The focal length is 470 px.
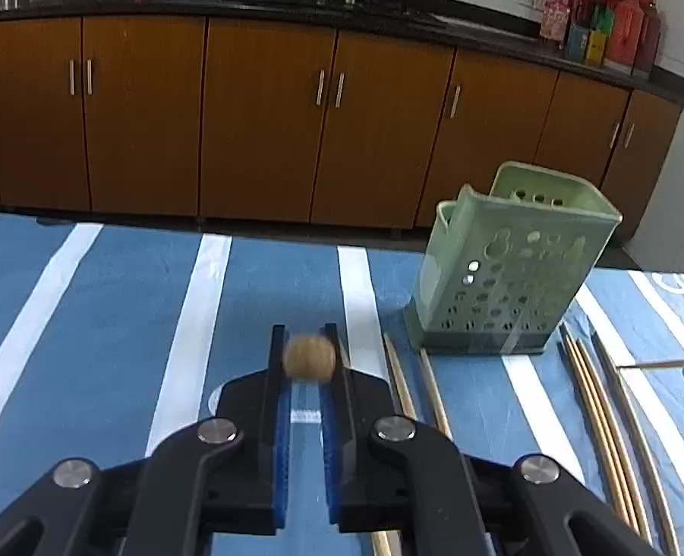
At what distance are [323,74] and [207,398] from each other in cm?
121.9

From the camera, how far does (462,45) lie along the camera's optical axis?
4.290 ft

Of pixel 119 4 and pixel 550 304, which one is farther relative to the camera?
pixel 119 4

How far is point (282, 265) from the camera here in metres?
0.43

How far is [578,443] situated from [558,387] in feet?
0.20

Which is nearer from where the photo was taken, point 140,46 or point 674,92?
point 140,46

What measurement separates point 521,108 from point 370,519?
1.66 metres

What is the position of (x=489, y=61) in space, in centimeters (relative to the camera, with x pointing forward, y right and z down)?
(135.3, 49.5, -68.9)

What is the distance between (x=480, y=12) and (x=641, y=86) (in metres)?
0.78

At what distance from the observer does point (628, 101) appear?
1.50 meters

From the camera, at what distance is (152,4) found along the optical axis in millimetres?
1082

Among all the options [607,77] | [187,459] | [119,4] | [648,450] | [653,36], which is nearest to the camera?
[187,459]

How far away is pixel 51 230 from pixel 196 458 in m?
0.43

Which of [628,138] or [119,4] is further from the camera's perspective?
[628,138]

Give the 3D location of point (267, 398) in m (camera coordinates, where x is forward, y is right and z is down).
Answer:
(0.090, -0.014, 0.024)

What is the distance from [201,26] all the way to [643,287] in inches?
49.14

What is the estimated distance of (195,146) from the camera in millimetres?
1374

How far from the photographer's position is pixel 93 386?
11.06 inches

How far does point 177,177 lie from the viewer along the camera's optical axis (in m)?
1.43

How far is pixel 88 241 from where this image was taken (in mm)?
398

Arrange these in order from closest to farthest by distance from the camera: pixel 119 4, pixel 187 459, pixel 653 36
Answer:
pixel 187 459
pixel 119 4
pixel 653 36

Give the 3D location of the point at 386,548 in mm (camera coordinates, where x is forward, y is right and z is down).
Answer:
(234, 28, 155)

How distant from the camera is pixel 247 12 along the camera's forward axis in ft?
3.77
